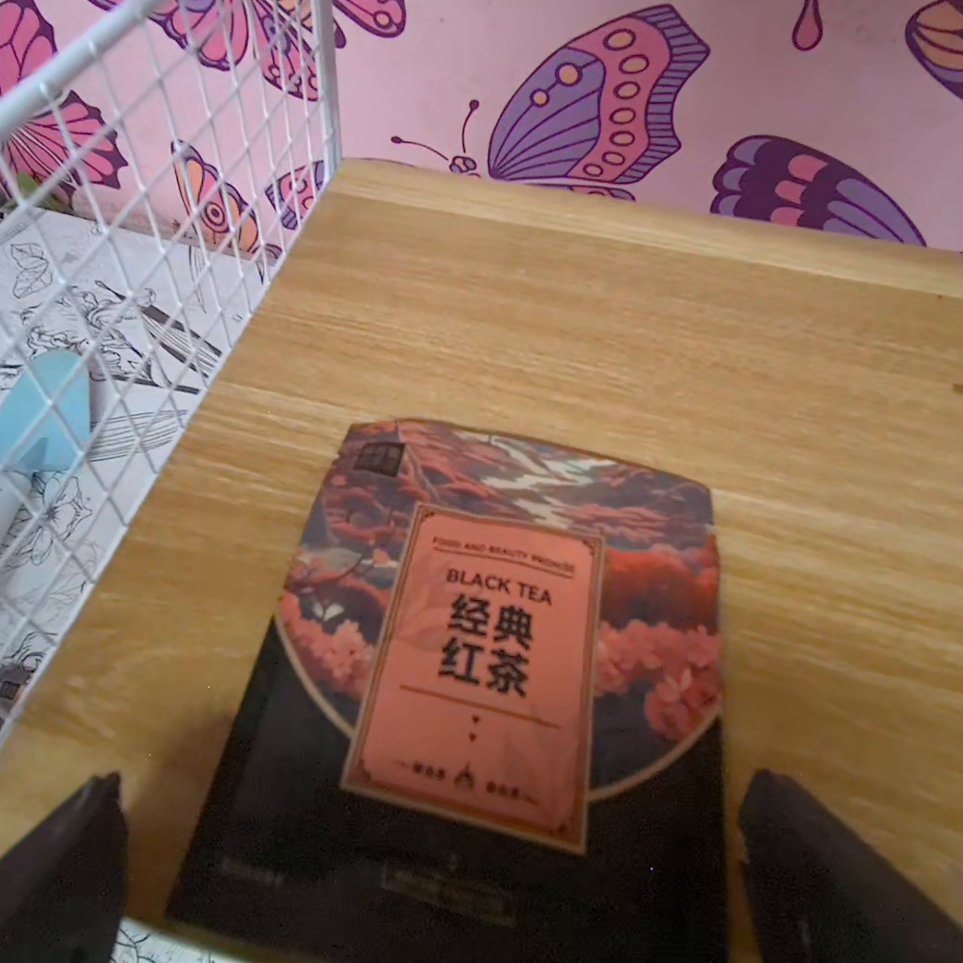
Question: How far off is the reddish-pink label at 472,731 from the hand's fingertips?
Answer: 1.3 cm

